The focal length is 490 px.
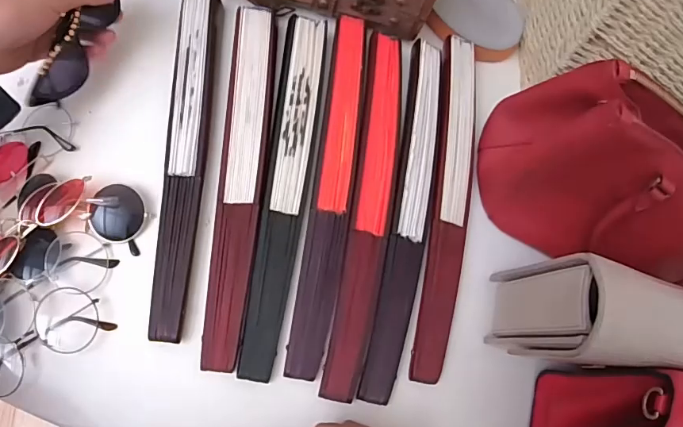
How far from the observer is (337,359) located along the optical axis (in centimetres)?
36.6

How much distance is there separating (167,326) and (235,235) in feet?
0.289

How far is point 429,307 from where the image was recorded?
392 millimetres

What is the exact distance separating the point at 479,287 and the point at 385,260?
0.095 meters

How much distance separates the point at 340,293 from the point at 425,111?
7.02 inches

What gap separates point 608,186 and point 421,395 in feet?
0.727

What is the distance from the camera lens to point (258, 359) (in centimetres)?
35.3

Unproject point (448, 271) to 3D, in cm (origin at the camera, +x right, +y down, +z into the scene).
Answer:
(9.1, 4.5, 40.3)

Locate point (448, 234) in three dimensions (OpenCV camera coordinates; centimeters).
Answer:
(9.2, 1.5, 41.1)

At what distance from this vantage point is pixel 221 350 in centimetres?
34.9

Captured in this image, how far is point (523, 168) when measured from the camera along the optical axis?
15.39 inches

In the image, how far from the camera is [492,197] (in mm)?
430

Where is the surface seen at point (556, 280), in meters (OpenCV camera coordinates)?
(0.148, 0.038, 0.306)

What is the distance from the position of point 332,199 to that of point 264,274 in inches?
3.23

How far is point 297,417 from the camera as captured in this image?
34.9 centimetres

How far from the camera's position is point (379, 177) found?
0.407m

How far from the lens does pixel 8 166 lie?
35.2cm

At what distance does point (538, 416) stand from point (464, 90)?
0.973 feet
